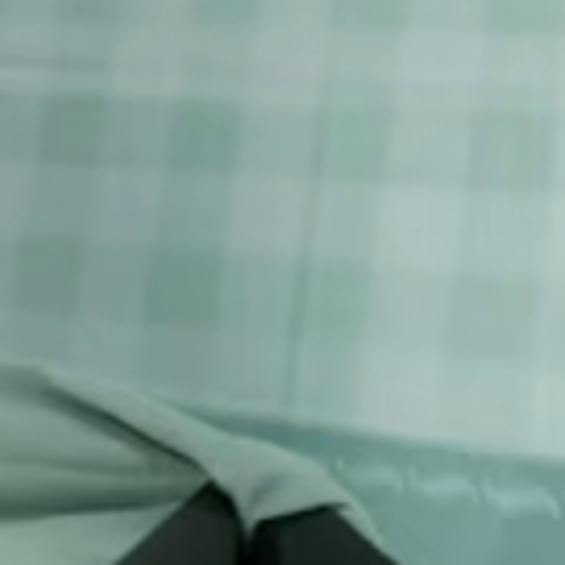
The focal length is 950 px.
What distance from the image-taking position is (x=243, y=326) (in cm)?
48.6

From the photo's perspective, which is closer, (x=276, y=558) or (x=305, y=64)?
(x=276, y=558)

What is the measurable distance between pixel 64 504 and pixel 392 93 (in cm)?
26.1

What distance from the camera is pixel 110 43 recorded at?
531 millimetres

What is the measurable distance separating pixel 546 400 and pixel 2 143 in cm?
32.6

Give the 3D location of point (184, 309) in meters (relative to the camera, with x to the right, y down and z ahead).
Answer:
(-0.051, 0.014, 0.496)

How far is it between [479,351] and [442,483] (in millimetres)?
65

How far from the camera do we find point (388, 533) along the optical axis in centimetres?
45.5

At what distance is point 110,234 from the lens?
1.687 feet

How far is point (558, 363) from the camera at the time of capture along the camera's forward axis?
0.444m

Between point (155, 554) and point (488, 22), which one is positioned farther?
point (488, 22)

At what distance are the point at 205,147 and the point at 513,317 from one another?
182 mm

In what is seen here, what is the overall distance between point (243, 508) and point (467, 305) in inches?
12.03

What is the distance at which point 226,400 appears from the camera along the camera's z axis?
481 millimetres

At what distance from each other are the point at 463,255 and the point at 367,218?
0.167ft

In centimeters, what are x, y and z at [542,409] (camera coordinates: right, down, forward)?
(11.9, 5.8, 44.1)

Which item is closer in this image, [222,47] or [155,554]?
[155,554]

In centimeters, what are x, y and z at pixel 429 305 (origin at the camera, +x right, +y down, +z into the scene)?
(7.1, 1.1, 46.4)

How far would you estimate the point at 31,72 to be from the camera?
1.776 feet

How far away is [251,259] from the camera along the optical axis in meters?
0.491

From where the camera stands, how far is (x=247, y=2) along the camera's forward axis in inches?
20.27
